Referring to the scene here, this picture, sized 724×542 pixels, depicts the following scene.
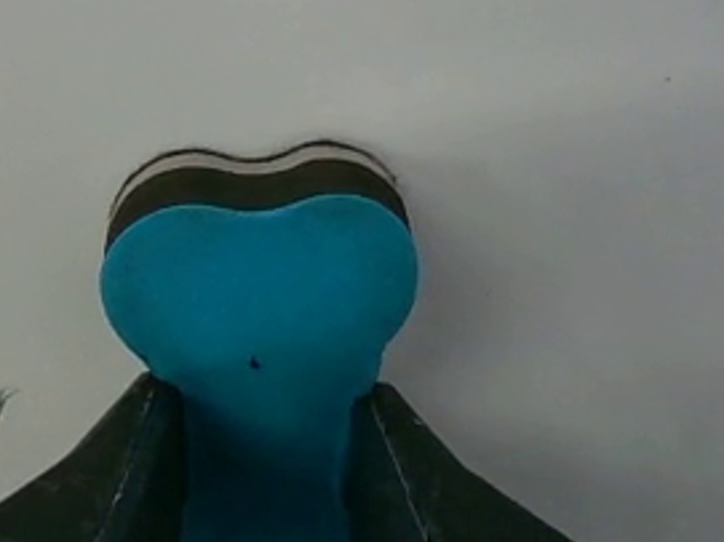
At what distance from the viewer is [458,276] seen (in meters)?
0.161

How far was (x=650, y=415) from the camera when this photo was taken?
176 mm

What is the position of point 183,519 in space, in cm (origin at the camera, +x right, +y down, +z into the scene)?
(-2.5, 3.4, 14.3)

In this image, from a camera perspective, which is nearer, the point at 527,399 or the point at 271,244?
the point at 271,244

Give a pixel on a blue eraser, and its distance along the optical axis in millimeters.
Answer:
[257,319], 130 millimeters

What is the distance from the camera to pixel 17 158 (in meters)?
0.143

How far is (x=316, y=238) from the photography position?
127mm

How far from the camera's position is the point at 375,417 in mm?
125

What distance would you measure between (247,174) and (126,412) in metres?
0.034

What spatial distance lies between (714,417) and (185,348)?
0.094m

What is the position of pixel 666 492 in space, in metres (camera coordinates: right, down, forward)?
(0.051, 0.037, 0.183)

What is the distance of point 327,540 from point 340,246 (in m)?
0.045

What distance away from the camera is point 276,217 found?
126mm

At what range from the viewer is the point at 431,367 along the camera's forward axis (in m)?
0.166

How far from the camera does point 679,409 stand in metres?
0.176

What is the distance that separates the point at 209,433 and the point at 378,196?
0.038 metres
